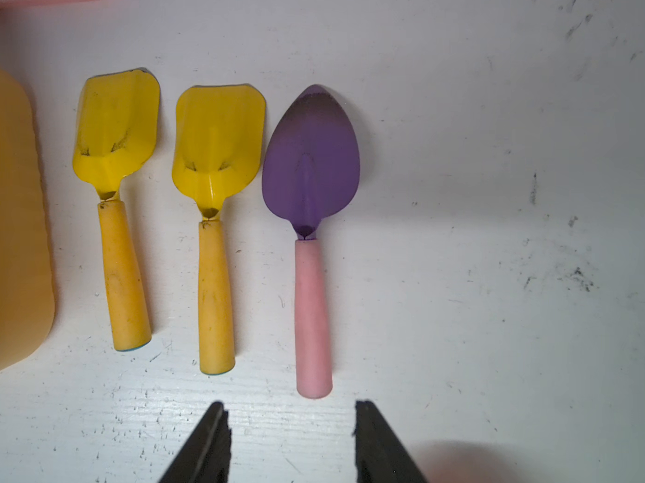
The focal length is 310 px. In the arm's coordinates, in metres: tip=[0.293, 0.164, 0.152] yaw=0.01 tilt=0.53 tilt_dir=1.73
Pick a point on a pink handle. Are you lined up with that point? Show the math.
Pink handle: at (310, 306)
Going straight down, the gripper lands at: (304, 330)
Offset right in the image ≈ 0.004 m
Offset up in the image ≈ 0.015 m
Image right, in the arm's axes = (cos(yaw), sin(yaw)) = (cos(0.01), sin(0.01)) = (1.000, 0.010)
Image up, in the arm's axes = (-sin(yaw), cos(yaw)) = (-0.010, 1.000)
Move = offset right × image right + offset up × image up = 0.004 × (1.000, 0.010) + 0.015 × (-0.010, 1.000) = (0.004, 0.015) m
Goal = tip + move = (0.293, 0.164) + (0.004, 0.015) = (0.297, 0.179) m
Distance to move = √(0.004² + 0.015²) = 0.016 m
Lined up (within 0.02 m)? 0.016 < 0.02, so yes
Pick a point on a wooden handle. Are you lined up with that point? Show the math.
Wooden handle: at (127, 310)
Going straight down, the gripper lands at: (304, 330)
Offset right in the image ≈ -0.125 m
Offset up in the image ≈ 0.011 m
Image right, in the arm's axes = (cos(yaw), sin(yaw)) = (cos(0.01), sin(0.01)) = (1.000, 0.010)
Image up, in the arm's axes = (-sin(yaw), cos(yaw)) = (-0.010, 1.000)
Move = offset right × image right + offset up × image up = -0.125 × (1.000, 0.010) + 0.011 × (-0.010, 1.000) = (-0.125, 0.010) m
Goal = tip + move = (0.293, 0.164) + (-0.125, 0.010) = (0.168, 0.174) m
Distance to move = √((-0.125)² + 0.010²) = 0.125 m
Lined up (within 0.02 m)? 0.125 ≥ 0.02, so no
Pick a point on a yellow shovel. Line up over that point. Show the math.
Yellow shovel: at (220, 115)
Going straight down, the gripper lands at: (304, 330)
Offset right in the image ≈ -0.063 m
Offset up in the image ≈ 0.145 m
Image right, in the arm's axes = (cos(yaw), sin(yaw)) = (cos(0.01), sin(0.01)) = (1.000, 0.010)
Image up, in the arm's axes = (-sin(yaw), cos(yaw)) = (-0.010, 1.000)
Move = offset right × image right + offset up × image up = -0.063 × (1.000, 0.010) + 0.145 × (-0.010, 1.000) = (-0.064, 0.144) m
Goal = tip + move = (0.293, 0.164) + (-0.064, 0.144) = (0.229, 0.308) m
Distance to move = √((-0.064)² + 0.144²) = 0.158 m
Lined up to begin with (within 0.02 m)? 0.158 ≥ 0.02, so no
